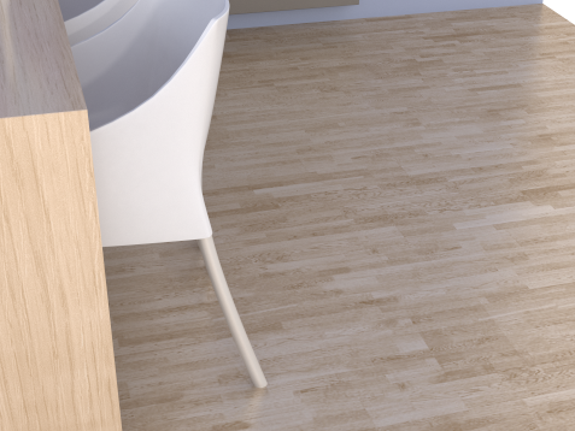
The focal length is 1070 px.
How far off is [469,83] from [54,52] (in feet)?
6.79

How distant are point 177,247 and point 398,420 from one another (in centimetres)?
85

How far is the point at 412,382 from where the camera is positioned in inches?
88.6

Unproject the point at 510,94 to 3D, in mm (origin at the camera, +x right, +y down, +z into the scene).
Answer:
(762, -414, 3627)

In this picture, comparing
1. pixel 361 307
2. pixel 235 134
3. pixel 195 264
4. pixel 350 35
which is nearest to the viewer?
pixel 361 307

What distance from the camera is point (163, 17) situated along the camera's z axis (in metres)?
2.28

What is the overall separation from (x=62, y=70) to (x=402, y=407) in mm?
948

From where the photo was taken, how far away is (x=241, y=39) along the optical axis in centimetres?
410

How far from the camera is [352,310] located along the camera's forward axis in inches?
98.0

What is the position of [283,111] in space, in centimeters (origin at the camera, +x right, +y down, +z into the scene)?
(-1, -34, 350)

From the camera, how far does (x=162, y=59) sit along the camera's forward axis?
2311mm

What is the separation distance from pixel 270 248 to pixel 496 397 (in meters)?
0.78

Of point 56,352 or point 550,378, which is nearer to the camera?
point 56,352

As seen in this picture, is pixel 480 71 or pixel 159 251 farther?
pixel 480 71

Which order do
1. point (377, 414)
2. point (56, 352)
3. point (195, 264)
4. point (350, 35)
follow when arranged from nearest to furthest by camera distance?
1. point (56, 352)
2. point (377, 414)
3. point (195, 264)
4. point (350, 35)

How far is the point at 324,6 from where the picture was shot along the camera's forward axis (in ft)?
13.7

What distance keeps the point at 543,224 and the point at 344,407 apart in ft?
3.11

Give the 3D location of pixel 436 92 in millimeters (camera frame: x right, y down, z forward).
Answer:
(512, -422, 3645)

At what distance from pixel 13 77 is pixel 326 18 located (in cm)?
258

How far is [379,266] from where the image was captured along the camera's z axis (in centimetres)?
266

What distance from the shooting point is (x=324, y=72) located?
380cm

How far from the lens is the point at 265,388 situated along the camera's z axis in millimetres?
2238

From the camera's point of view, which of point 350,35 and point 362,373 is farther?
point 350,35
